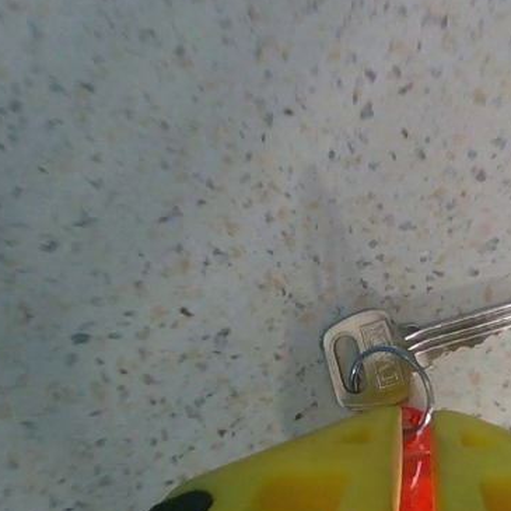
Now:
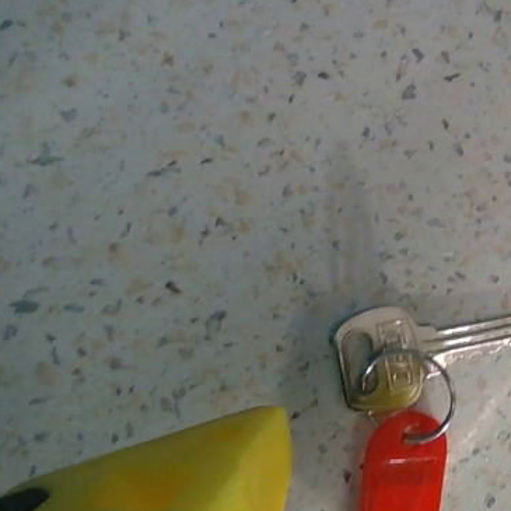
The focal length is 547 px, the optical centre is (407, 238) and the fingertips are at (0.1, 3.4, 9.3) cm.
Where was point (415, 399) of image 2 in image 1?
[405, 395]
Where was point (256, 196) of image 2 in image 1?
[244, 226]
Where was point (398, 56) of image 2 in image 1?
[352, 81]
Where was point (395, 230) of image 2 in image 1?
[369, 238]
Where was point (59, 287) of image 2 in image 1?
[103, 320]
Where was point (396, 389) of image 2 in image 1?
[385, 387]
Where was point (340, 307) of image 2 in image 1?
[327, 314]
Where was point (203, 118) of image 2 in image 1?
[195, 167]
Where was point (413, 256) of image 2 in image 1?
[389, 260]
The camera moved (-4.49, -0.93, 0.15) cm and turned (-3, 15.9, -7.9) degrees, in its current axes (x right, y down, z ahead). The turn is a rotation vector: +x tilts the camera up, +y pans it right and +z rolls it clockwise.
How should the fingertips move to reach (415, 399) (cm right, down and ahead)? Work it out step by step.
Same point in image 1: (405, 395)
Lens distortion: small
With the camera's turn undone = (405, 395) rotated by (3, -15.9, 7.9) degrees = (230, 358)
Parallax in x = 230 − 415 = -185 px
Pixels from centre = 230 − 407 = -177 px
Depth = (focal length × move right − pixels from centre × move ahead) ÷ parallax = (547 × (-4.49) − (-177) × 0.15) ÷ (-185) = (-2456.03 − (-26.55)) ÷ (-185) = -2429.48 ÷ (-185) = 13.1 cm
Right of the camera = (x − centre x) × depth ÷ focal length = (415 − 407) × 13.1 ÷ 547 = 0.2 cm
Down from the camera = (y − centre y) × depth ÷ focal length = (399 − 238) × 13.1 ÷ 547 = 3.9 cm
Offset = (right, down, depth) − fingertips = (0.2, 3.9, 13.1) − (0.1, 3.4, 9.3) = (0.1, 0.5, 3.8) cm
Between the fingers? no
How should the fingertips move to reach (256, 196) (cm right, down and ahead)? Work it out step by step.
Same point in image 1: (244, 226)
Lens distortion: small
With the camera's turn undone = (244, 226) rotated by (3, -15.9, 7.9) degrees = (64, 157)
Parallax in x = 64 − 256 = -192 px
Pixels from centre = 64 − 407 = -343 px
Depth = (focal length × move right − pixels from centre × move ahead) ÷ parallax = (547 × (-4.49) − (-343) × 0.15) ÷ (-192) = (-2456.03 − (-51.45)) ÷ (-192) = -2404.58 ÷ (-192) = 12.5 cm
Right of the camera = (x − centre x) × depth ÷ focal length = (256 − 407) × 12.5 ÷ 547 = -3.5 cm
Down from the camera = (y − centre y) × depth ÷ focal length = (196 − 238) × 12.5 ÷ 547 = -1.0 cm
Offset = (right, down, depth) − fingertips = (-3.5, -1.0, 12.5) − (0.1, 3.4, 9.3) = (-3.6, -4.4, 3.2) cm
Between the fingers? no
